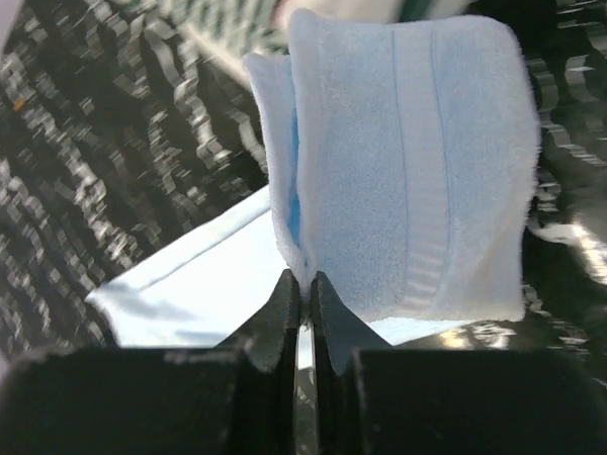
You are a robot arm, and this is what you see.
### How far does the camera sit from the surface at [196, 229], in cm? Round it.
Its depth is about 41 cm.

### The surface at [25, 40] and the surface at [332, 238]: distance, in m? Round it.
approx 0.48 m

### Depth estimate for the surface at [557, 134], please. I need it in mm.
It's roughly 243 mm from the lens.

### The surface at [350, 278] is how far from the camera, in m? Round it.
0.17 m from the camera.

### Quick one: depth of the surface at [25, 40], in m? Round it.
0.45 m, roughly.

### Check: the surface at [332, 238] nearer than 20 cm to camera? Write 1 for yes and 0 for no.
1

